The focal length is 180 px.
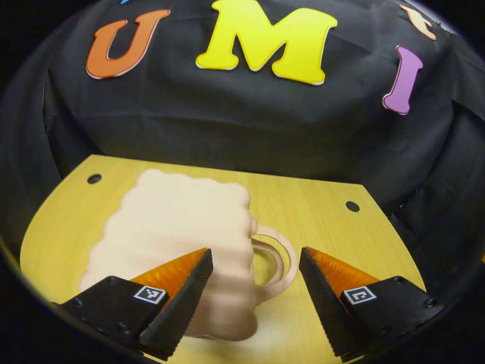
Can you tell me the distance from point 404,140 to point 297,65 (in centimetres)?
51.8

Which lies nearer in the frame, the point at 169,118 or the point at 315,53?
the point at 315,53

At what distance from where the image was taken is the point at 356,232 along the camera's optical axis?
0.39 metres

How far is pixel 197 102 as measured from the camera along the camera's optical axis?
405 millimetres

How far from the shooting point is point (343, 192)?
21.23 inches

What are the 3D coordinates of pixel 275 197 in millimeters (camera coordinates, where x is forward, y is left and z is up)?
(479, -89, -49)

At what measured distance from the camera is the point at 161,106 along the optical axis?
0.41 m

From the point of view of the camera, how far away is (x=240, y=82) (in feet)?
1.22

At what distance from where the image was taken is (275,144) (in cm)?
49.0

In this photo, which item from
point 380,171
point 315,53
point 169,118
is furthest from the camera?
point 380,171

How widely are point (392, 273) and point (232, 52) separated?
748mm

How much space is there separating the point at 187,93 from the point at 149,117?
5.45 inches

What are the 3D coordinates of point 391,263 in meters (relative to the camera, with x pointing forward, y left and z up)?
(0.303, -0.384, -0.256)

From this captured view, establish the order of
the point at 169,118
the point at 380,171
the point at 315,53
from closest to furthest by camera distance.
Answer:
the point at 315,53 → the point at 169,118 → the point at 380,171

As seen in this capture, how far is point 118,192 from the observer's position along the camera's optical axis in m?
0.40

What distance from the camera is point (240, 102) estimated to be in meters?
0.41

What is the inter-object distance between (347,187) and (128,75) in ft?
2.70

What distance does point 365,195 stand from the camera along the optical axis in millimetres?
543

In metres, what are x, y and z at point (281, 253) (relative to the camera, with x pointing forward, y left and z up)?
(0.340, -0.078, -0.169)

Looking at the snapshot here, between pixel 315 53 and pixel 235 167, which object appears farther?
pixel 235 167

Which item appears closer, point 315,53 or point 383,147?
point 315,53

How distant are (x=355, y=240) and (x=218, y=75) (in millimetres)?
583

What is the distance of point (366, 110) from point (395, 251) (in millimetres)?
489
